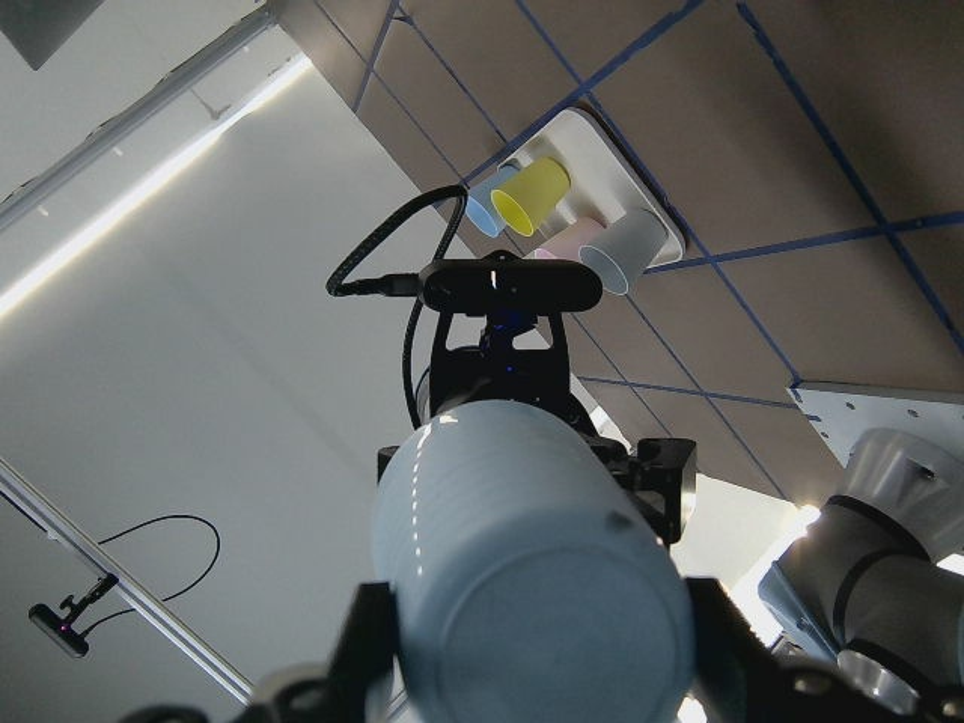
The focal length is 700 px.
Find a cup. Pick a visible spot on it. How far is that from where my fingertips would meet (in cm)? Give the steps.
Where the fingertips would meet: at (536, 613), depth ≈ 16.0 cm
Cup: at (530, 195), depth ≈ 88.5 cm
Ahead = object depth − fingertip depth = 88.5 − 16.0 = 72.5 cm
Right of the fingertips ≈ 4.6 cm
Down from the fingertips ≈ -26.8 cm
Total distance = √(ahead² + right² + down²) = √(72.5² + 4.6² + (-26.8)²) = 77.4 cm
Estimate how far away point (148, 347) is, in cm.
221.7
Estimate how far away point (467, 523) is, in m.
0.136
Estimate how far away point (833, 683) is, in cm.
10.7
